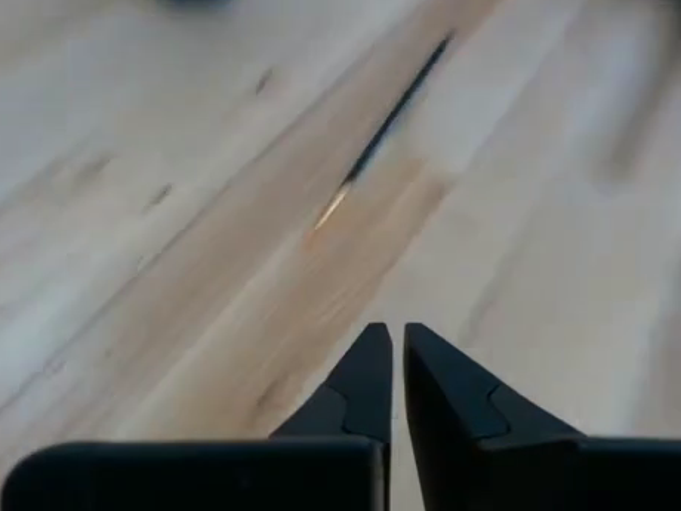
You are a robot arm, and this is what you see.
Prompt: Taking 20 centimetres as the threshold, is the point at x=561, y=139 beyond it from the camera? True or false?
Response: true

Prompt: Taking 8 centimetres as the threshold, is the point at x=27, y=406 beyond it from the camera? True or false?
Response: true

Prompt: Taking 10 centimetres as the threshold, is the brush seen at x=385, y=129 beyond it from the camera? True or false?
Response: true

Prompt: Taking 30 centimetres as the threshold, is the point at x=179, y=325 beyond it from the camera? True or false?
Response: false

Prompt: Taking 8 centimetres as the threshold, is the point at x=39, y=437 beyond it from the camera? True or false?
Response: true

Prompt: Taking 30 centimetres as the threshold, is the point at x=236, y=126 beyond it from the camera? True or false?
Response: false

